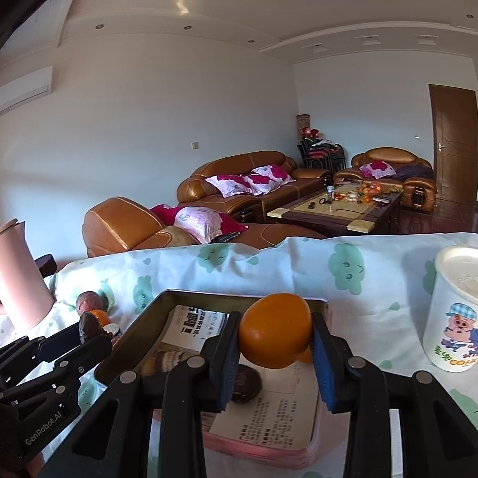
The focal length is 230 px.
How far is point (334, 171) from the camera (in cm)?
370.2
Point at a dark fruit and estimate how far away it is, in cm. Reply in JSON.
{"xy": [246, 382], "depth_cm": 16.9}
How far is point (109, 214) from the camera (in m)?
1.083
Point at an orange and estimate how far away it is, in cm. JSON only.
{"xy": [276, 330], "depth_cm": 9.9}
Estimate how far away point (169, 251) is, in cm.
32.1
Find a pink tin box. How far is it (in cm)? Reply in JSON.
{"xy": [271, 448], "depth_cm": 9.8}
